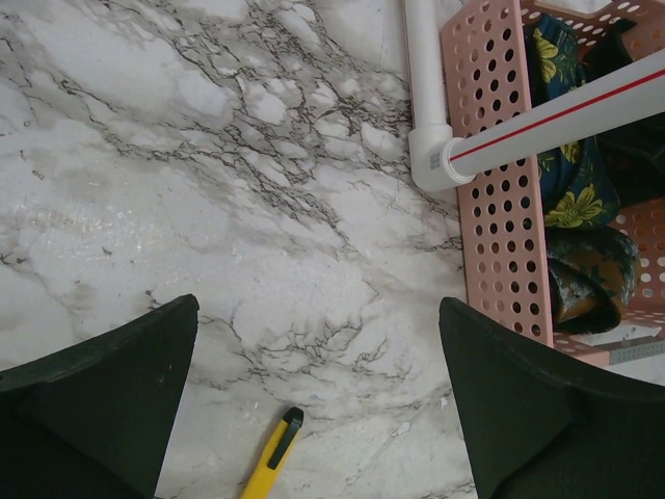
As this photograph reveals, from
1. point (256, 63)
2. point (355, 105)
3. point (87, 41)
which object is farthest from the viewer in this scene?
point (355, 105)

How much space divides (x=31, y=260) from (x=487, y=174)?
12.03 inches

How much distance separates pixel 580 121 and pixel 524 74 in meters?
0.09

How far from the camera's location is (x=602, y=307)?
0.31 meters

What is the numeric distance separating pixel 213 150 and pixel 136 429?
0.20 metres

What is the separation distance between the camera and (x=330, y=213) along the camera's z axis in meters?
0.30

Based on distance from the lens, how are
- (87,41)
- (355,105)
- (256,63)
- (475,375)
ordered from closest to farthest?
(475,375) < (87,41) < (256,63) < (355,105)

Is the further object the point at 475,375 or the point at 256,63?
the point at 256,63

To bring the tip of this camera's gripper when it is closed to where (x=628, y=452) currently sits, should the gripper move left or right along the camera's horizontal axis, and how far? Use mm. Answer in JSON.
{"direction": "right", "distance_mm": 47}

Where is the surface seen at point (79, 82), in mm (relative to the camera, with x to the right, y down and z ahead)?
(-149, -100, 234)

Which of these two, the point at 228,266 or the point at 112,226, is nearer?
the point at 112,226

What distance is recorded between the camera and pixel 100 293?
23.2 centimetres

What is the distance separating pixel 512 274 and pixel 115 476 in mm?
272

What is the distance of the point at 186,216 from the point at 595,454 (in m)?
0.24

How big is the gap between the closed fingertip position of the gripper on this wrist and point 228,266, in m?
0.13

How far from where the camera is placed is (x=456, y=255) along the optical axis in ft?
1.13

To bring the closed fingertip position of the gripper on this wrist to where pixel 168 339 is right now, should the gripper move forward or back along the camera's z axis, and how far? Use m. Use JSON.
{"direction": "back", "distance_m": 0.026}

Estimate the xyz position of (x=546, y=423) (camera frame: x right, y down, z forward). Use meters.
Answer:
(0.039, 0.031, 0.075)

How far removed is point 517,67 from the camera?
27.4cm

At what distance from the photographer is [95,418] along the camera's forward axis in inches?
3.39

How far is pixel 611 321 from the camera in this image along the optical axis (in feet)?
0.98

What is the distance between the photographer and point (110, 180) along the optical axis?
0.24 m

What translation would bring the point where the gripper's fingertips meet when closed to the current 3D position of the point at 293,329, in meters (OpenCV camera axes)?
(-0.022, 0.032, 0.131)

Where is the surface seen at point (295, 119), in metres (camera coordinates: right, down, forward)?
(-0.029, -0.096, 0.289)

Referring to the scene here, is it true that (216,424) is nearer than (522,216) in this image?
Yes

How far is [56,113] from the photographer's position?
0.23 meters

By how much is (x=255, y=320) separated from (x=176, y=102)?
0.486 feet
